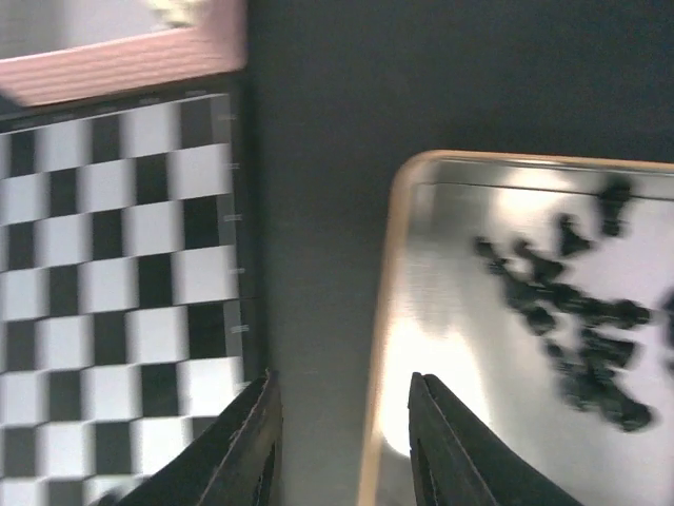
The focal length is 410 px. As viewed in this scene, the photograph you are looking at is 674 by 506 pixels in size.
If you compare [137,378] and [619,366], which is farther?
[137,378]

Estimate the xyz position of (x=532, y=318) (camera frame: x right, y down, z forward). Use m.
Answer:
(0.106, 0.034, 0.218)

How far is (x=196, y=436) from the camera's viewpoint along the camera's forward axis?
232 millimetres

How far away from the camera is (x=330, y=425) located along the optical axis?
236 mm

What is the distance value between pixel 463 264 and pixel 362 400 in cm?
9.6

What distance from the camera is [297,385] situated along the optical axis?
241 millimetres

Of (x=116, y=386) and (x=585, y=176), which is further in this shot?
(x=116, y=386)

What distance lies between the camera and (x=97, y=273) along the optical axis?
254 mm

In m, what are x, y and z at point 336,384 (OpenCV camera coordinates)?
(0.002, 0.075, 0.238)

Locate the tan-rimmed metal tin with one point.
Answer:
(392,316)

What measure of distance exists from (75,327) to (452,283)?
22.9 centimetres

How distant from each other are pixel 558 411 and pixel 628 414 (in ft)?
0.10

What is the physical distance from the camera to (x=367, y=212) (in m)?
0.25

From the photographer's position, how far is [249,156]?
0.25m

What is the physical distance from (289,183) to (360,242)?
0.192 ft

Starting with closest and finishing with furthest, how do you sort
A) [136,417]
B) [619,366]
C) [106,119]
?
[619,366] < [136,417] < [106,119]

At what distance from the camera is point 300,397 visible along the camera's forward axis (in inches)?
9.46

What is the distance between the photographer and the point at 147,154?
10.15 inches
